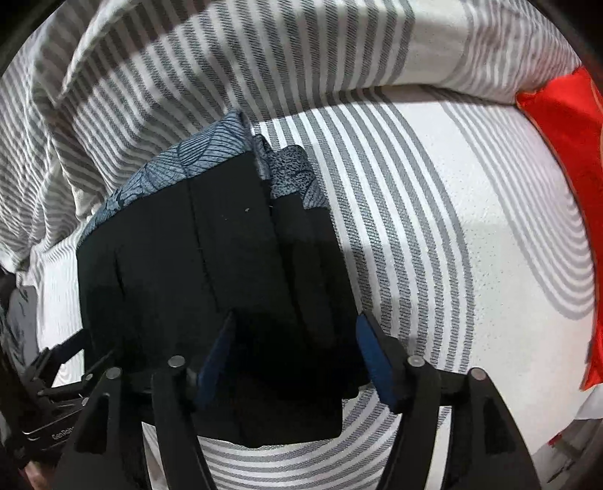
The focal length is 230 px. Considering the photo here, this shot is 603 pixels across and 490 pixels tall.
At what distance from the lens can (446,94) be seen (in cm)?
17.2

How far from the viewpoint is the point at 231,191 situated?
0.12 meters

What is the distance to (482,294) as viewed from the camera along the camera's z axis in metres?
0.14

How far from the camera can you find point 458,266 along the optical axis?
14.6 centimetres

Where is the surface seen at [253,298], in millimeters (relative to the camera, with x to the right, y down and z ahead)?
(-21, 20, 113)

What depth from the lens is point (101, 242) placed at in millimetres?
136

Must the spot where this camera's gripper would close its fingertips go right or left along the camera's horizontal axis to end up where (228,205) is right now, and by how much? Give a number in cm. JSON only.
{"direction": "left", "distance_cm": 3.7}

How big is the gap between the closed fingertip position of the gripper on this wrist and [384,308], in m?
0.07

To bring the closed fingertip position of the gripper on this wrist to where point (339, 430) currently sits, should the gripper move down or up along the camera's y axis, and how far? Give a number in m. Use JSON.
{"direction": "down", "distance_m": 0.065}

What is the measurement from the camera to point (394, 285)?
0.511ft

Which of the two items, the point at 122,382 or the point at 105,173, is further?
the point at 105,173

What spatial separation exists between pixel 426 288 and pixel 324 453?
6.16 inches

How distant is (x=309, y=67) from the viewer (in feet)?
0.47

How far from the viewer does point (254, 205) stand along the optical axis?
0.12 meters

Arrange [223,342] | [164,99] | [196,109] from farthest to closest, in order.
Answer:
[196,109]
[164,99]
[223,342]

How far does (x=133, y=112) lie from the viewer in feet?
0.47

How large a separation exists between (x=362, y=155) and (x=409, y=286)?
0.375 feet

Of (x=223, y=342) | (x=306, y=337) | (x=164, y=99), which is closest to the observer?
(x=223, y=342)

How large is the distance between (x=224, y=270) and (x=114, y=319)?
10.4cm

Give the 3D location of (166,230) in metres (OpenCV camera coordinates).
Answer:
(-0.078, -0.016, 0.124)

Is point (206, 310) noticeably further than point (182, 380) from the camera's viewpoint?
Yes

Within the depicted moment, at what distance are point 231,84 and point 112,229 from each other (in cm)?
15.0

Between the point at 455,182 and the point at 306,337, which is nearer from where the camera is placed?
the point at 306,337

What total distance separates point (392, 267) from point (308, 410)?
0.11 metres

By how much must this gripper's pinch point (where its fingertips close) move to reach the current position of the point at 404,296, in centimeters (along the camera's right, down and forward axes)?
(7.7, -0.8, 2.3)

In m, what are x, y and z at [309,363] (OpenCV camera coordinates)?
(0.007, 0.054, 0.109)

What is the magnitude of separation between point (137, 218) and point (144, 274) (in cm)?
3.9
